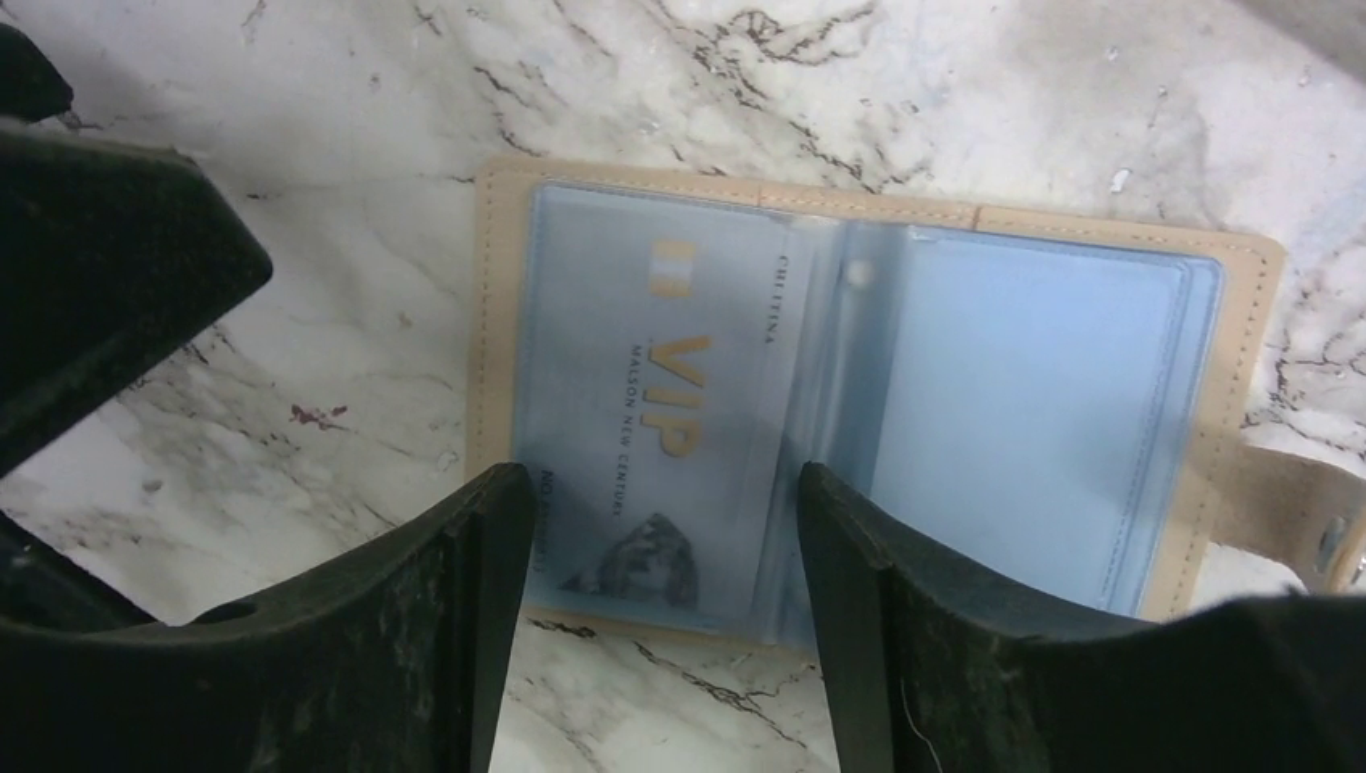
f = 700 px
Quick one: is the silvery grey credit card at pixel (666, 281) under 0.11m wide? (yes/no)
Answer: Yes.
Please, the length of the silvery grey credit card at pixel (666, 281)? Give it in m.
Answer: 0.096m end to end.
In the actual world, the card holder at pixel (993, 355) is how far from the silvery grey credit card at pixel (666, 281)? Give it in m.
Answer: My estimate is 0.070m.
